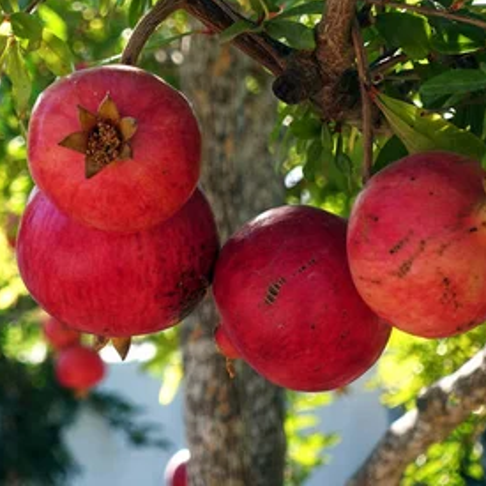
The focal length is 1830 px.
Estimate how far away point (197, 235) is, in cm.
87.3
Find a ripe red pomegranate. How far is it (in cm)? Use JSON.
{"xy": [117, 269], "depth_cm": 84.4}
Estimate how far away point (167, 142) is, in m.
0.816
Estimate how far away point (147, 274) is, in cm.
84.8
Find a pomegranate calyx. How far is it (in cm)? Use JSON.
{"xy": [101, 136], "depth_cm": 80.8}
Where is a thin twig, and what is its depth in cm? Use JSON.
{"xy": [364, 101], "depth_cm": 85.3}
